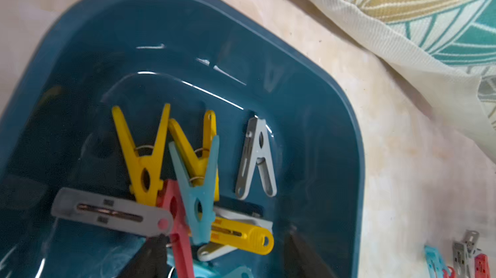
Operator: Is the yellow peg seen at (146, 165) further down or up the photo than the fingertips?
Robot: up
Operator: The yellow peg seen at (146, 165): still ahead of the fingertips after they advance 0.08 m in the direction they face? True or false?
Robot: false
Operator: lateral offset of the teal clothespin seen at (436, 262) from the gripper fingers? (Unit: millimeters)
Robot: right 277
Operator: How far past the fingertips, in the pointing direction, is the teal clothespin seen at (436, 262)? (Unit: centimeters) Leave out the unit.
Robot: 11.8
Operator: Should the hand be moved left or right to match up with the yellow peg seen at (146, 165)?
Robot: left
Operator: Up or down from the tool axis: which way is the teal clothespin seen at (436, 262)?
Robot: down
